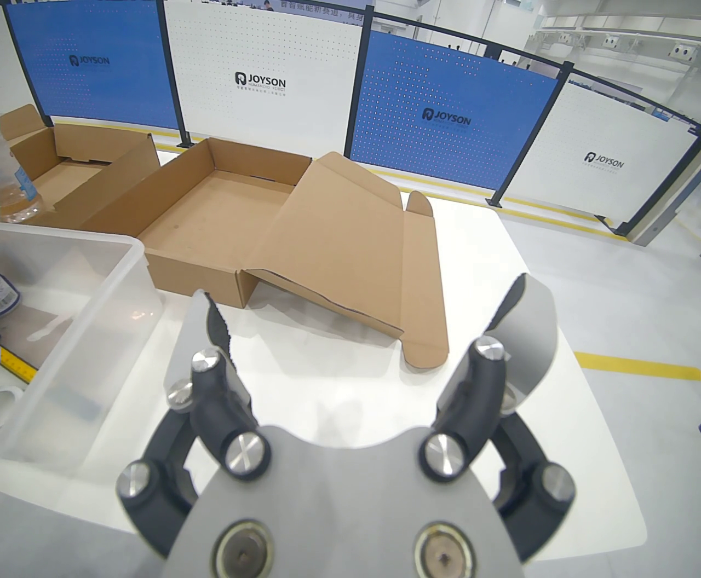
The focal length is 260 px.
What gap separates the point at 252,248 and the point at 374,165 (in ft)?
7.478

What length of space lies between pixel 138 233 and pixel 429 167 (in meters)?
2.440

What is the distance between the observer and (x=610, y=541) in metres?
0.209

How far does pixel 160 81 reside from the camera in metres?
2.007

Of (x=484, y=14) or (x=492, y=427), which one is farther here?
(x=484, y=14)

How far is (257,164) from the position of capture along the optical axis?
0.520 m

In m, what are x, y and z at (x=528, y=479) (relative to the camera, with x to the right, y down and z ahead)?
(0.046, 0.052, 0.063)

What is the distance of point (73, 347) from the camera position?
17.4 cm

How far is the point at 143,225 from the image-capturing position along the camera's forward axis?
38.5 cm

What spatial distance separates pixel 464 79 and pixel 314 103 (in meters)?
1.157

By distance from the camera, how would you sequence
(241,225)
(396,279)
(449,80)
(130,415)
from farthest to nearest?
(449,80) > (241,225) > (396,279) > (130,415)

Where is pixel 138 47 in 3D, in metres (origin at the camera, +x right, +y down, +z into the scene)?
(-1.657, -1.800, 1.831)

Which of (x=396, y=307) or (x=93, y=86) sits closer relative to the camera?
(x=396, y=307)

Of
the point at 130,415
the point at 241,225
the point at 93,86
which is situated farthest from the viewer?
the point at 93,86

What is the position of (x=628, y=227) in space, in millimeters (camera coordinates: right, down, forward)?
(2756, -510, 2426)

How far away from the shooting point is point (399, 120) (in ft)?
6.927

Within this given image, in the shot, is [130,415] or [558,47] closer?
[130,415]

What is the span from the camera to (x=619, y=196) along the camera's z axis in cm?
229.6

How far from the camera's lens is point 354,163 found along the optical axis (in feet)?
1.721

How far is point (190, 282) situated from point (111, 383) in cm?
12.5

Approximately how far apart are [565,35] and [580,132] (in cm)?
133.2

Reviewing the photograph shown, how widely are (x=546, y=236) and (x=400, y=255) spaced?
7.874 feet

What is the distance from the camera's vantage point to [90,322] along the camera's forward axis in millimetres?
189
